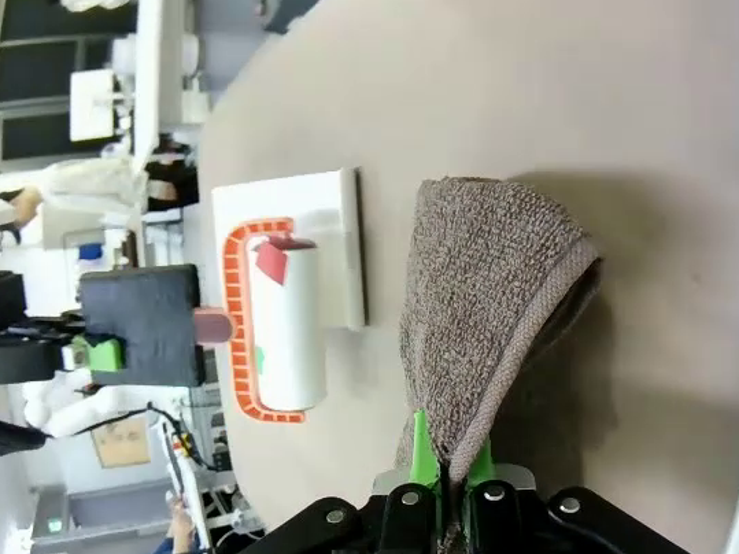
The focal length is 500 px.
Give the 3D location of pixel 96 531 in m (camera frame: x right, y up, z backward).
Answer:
(-2.973, -2.768, -4.413)

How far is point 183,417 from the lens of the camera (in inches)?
76.47

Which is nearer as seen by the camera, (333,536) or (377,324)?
(333,536)

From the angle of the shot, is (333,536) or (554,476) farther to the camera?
(554,476)

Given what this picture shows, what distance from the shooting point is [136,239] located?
181.7 centimetres

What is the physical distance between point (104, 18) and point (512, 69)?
6.356m

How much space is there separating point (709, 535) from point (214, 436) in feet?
6.835

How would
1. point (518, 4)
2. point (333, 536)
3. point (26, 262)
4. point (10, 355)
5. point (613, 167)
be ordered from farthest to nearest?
point (26, 262), point (10, 355), point (518, 4), point (613, 167), point (333, 536)

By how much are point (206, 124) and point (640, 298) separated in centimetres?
63.8

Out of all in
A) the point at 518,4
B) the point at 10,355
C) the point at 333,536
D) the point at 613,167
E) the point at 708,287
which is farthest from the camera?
the point at 10,355

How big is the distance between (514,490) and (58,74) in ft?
20.605

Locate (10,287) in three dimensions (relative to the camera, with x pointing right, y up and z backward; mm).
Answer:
(-268, -5, -307)

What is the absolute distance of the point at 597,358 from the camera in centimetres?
17.7

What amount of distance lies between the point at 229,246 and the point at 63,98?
5.992 metres

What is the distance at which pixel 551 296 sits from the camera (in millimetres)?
111

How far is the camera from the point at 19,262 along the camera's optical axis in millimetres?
4571

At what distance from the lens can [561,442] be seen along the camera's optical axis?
19.4 cm

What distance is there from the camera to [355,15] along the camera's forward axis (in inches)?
11.80

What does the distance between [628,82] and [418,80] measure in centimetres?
12.7

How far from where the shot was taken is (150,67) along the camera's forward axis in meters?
1.367

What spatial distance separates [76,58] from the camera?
473.5 centimetres

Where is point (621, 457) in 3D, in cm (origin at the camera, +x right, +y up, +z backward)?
(9.7, -6.8, -16.6)

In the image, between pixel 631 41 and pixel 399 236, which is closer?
pixel 631 41
